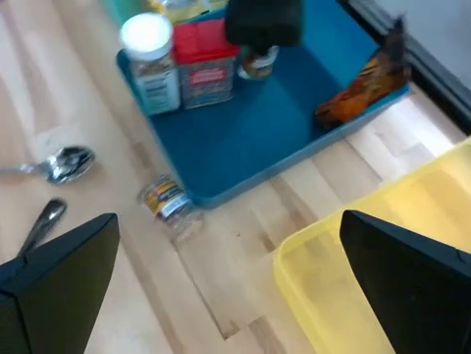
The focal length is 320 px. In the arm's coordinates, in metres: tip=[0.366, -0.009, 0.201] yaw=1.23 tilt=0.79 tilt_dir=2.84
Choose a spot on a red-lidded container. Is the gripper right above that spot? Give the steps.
Red-lidded container: at (205, 54)
Where the gripper would land: (225, 287)
Offset right in the picture: about -0.018 m
Offset up in the picture: about 0.205 m
Picture right, in the arm's axes = (cos(yaw), sin(yaw)) = (cos(1.23), sin(1.23)) = (0.334, 0.942)
Picture up, in the arm's axes = (-sin(yaw), cos(yaw)) = (-0.942, 0.334)
Move = offset right * picture right + offset up * picture up = -0.018 * (0.334, 0.942) + 0.205 * (-0.942, 0.334) = (-0.199, 0.052) m
Target = tip + move = (0.366, -0.009) + (-0.199, 0.052) = (0.167, 0.043) m
Length of the move = sqrt((-0.199)^2 + 0.052^2) = 0.206 m
Lined up (within 0.02 m)? 0.206 >= 0.02, so no
